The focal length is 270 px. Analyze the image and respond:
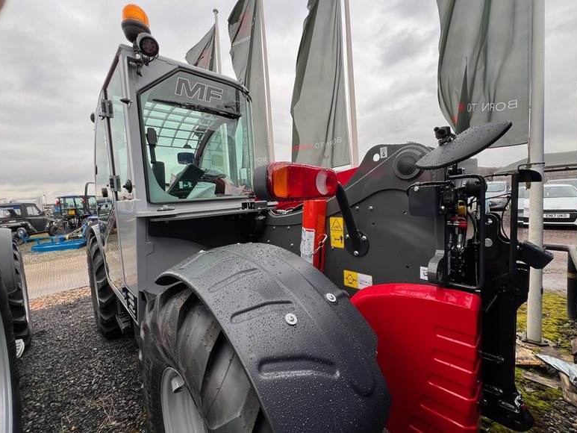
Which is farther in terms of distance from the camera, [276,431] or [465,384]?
[465,384]

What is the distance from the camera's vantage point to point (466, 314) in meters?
0.95

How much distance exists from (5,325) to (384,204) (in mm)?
2068

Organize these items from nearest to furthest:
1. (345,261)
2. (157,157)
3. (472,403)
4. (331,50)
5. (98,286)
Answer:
(472,403) < (345,261) < (157,157) < (98,286) < (331,50)

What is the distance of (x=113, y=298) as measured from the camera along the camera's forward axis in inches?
115

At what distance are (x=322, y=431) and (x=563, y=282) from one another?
6247mm

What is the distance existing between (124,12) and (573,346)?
4.59 metres

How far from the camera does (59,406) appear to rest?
217 cm

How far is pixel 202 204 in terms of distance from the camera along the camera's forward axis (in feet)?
6.94

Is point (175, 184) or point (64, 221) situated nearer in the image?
point (175, 184)

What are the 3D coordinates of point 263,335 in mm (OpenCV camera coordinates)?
(-72, 337, 777)

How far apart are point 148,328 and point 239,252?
1.84ft

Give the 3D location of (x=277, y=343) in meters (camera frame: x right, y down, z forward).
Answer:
(-0.03, 0.36, 0.77)

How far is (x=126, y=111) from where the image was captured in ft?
5.96

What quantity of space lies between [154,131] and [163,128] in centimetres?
15

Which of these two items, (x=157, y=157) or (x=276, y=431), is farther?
(x=157, y=157)

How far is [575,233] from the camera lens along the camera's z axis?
8648 mm

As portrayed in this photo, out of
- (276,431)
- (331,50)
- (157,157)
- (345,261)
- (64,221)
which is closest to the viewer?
(276,431)

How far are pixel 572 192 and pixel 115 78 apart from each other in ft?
43.4

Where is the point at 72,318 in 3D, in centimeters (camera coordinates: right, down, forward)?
(-320, 151, 405)

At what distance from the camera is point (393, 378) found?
115 centimetres

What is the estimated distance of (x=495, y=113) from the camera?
3071mm

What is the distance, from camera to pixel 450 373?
100cm
